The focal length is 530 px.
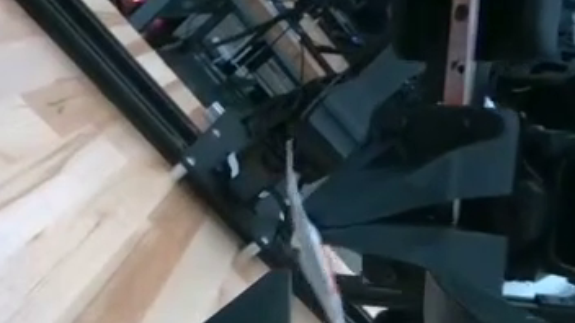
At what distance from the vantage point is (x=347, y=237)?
0.160 meters

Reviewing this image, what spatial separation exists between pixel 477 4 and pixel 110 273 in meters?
0.289

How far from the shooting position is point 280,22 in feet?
5.575

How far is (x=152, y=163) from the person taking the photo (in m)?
0.506

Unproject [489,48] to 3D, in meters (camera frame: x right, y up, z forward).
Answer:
(0.071, 0.039, 0.185)

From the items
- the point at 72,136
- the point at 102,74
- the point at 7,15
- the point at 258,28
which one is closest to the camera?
the point at 72,136

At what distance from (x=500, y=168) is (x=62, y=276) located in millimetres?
268

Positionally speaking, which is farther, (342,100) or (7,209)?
(342,100)

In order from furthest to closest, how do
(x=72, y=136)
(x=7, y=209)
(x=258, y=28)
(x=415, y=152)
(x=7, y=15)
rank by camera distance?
(x=258, y=28) → (x=7, y=15) → (x=72, y=136) → (x=7, y=209) → (x=415, y=152)

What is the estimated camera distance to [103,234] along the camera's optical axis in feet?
1.259

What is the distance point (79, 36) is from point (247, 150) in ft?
0.620

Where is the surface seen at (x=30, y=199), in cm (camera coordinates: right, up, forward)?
(-16.6, -2.5, 34.8)

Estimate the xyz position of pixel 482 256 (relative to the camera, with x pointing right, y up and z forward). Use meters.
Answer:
(0.064, -0.031, 0.169)

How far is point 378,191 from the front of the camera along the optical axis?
16.0 cm

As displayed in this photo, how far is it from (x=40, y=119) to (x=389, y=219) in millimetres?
336

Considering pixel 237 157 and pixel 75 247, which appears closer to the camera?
pixel 75 247

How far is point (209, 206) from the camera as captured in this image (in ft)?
1.766

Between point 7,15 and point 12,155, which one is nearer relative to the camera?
point 12,155

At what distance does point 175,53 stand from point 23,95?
231.9 centimetres

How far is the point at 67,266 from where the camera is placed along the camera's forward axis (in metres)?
0.334

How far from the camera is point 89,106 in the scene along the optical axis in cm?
48.3

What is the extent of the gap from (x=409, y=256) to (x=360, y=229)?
1.9 cm

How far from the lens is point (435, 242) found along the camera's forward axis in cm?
16.6
